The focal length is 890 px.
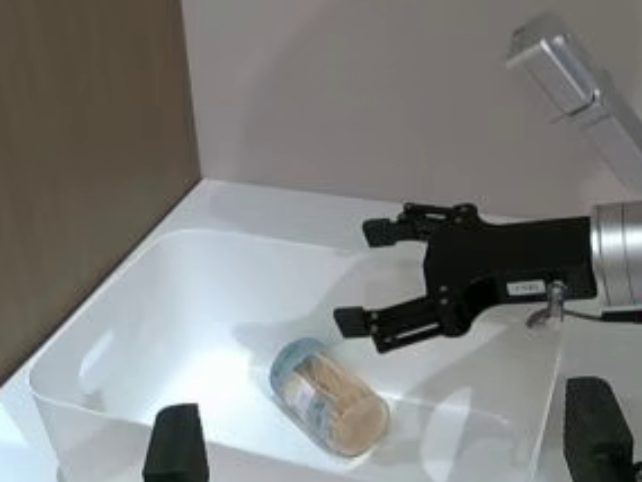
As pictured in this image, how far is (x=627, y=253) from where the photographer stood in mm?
462

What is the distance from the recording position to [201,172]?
0.997 meters

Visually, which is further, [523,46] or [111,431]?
[111,431]

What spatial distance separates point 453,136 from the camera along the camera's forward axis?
875 millimetres

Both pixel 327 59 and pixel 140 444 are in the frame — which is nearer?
pixel 140 444

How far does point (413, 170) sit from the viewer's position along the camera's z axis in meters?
0.910

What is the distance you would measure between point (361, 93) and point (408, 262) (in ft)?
0.993

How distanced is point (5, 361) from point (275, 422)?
226mm

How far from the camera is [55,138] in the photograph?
73.3 centimetres

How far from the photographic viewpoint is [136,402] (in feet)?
2.158

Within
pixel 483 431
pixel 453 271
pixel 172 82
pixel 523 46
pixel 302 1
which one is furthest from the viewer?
pixel 172 82

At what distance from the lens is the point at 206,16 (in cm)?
89.5

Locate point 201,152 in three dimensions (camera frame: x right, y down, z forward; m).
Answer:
(-0.131, -0.100, 0.981)

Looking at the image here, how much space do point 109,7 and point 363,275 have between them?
0.344 metres

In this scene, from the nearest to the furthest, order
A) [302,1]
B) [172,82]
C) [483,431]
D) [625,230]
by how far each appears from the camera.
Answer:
[625,230] → [483,431] → [302,1] → [172,82]

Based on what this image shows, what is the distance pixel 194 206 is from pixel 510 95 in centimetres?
35.0

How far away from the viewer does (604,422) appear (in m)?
0.170

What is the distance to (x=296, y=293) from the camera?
2.212ft

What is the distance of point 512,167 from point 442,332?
40.6 cm

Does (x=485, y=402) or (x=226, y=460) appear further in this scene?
(x=485, y=402)

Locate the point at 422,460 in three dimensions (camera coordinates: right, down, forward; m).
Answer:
(0.070, 0.148, 0.629)

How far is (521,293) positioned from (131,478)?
9.82 inches

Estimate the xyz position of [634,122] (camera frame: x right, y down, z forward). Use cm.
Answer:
(15.6, -5.9, 43.3)
